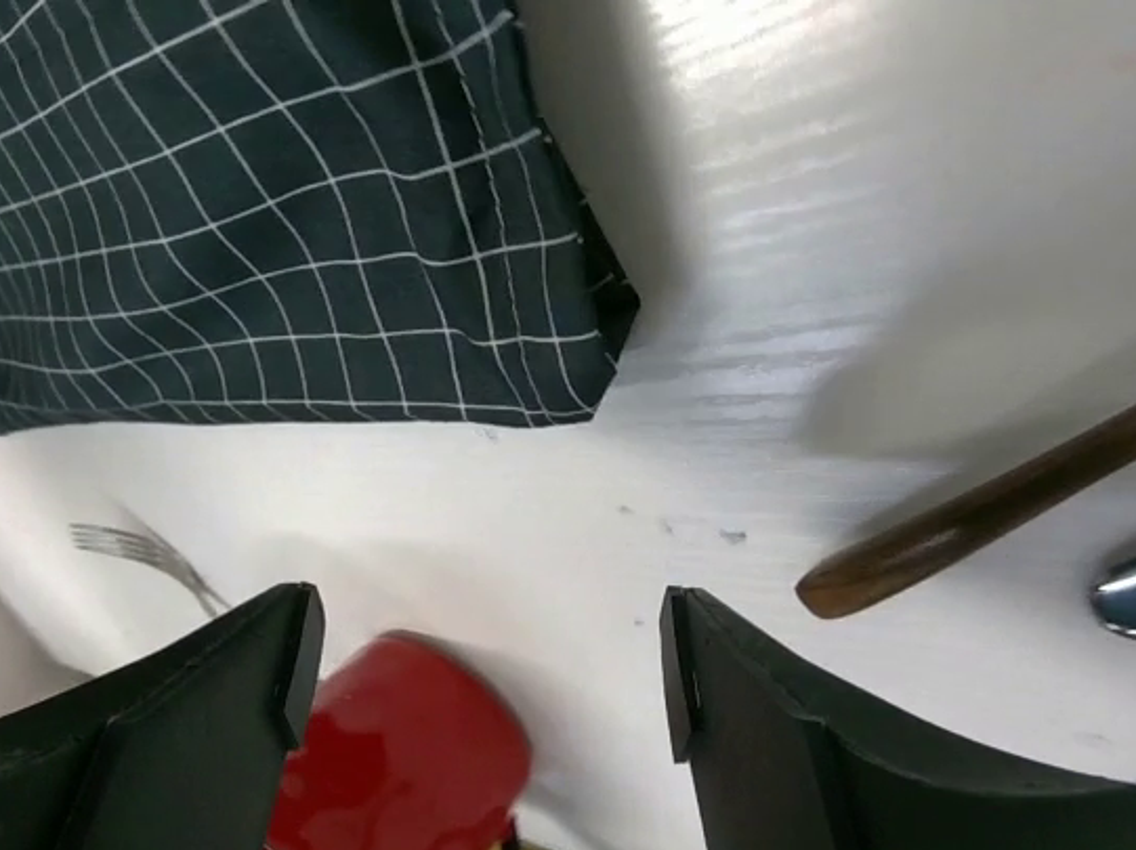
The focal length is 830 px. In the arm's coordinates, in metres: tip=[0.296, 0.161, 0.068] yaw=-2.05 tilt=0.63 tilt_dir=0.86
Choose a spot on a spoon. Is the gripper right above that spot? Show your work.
Spoon: at (985, 515)
Spot straight below the gripper: (634, 455)
Offset right in the image ~ 0.067 m
Offset up in the image ~ 0.021 m (measured in the arm's xy plane; from this camera angle, the point appears below the landing spot)
Image right, in the arm's axes = (cos(yaw), sin(yaw)) = (cos(-2.05), sin(-2.05)) = (-0.461, -0.887)
Image up, in the arm's axes = (-sin(yaw), cos(yaw)) = (0.887, -0.461)
Move = offset right * image right + offset up * image up = 0.067 * (-0.461, -0.887) + 0.021 * (0.887, -0.461) = (-0.012, -0.069) m
New position = tip + move = (0.296, 0.161) + (-0.012, -0.069) = (0.284, 0.092) m
Length of the move = sqrt((-0.012)**2 + (-0.069)**2) = 0.070 m
Lined up (within 0.02 m)? 0.070 >= 0.02, so no
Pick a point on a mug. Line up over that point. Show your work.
Mug: at (400, 806)
Spot straight below the gripper: (634, 455)
Offset right in the image ~ -0.040 m
Offset up in the image ~ -0.125 m
Image right, in the arm's axes = (cos(yaw), sin(yaw)) = (cos(-2.05), sin(-2.05)) = (-0.461, -0.887)
Image up, in the arm's axes = (-sin(yaw), cos(yaw)) = (0.887, -0.461)
Move = offset right * image right + offset up * image up = -0.040 * (-0.461, -0.887) + (-0.125) * (0.887, -0.461) = (-0.092, 0.093) m
New position = tip + move = (0.296, 0.161) + (-0.092, 0.093) = (0.204, 0.254) m
Length of the move = sqrt((-0.092)**2 + 0.093**2) = 0.131 m
Lined up before the move (within 0.02 m)? 0.131 >= 0.02, so no
